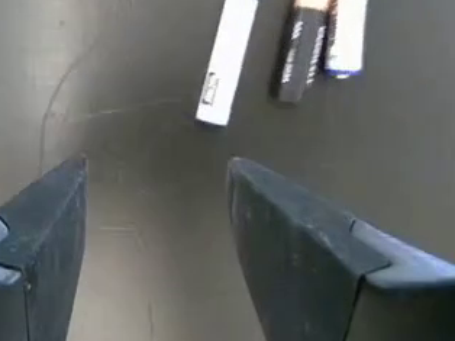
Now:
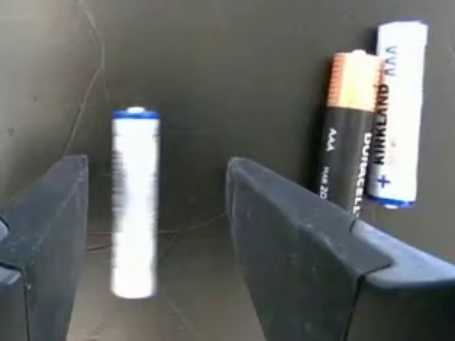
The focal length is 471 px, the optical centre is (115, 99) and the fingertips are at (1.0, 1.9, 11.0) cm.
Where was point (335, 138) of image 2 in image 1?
[299, 29]
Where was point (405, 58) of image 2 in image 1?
out of view
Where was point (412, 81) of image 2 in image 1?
out of view
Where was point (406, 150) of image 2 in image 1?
[351, 34]
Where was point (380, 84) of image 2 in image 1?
out of view
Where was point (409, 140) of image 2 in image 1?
[354, 26]
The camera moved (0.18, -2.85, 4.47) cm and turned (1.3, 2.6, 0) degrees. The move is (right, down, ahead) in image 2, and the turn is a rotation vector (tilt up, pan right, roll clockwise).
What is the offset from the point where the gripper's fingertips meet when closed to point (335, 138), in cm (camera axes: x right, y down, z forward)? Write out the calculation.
Match in image 1: (299, 29)
Lens distortion: small
Corrected for the turn = (299, 29) rotated by (-1.3, -2.6, 0) degrees = (274, 41)
Shift in y = 41 - 138 = -97 px
Pixels from centre = 41 - 99 = -58 px
Depth = (focal length * move down - pixels from centre * move ahead) / shift = (471 * (-2.85) - (-58) * 4.47) / (-97) = (-1342.35 - (-259.26)) / (-97) = -1083.09 / (-97) = 11.2 cm
Right of the camera = (x - centre x) * depth / focal length = (335 - 115) * 11.2 / 471 = 5.2 cm
Down from the camera = (y - centre y) * depth / focal length = (138 - 99) * 11.2 / 471 = 0.9 cm
Offset = (right, down, depth) - fingertips = (5.2, 0.9, 11.2) - (1.0, 1.9, 11.0) = (4.2, -1.0, 0.2) cm
Is that point where the fingertips would close? maybe
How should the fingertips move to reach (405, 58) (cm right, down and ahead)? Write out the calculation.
Match in image 1: out of view, so can't triangulate
Depth ≈ 10.6 cm
Right of the camera = (x - centre x) * depth / focal length = (405 - 115) * 10.6 / 471 = 6.5 cm
Down from the camera = (y - centre y) * depth / focal length = (58 - 99) * 10.6 / 471 = -0.9 cm
Offset = (right, down, depth) - fingertips = (6.5, -0.9, 10.6) - (1.0, 1.9, 11.0) = (5.5, -2.8, -0.4) cm
Is that point where the fingertips would close? no
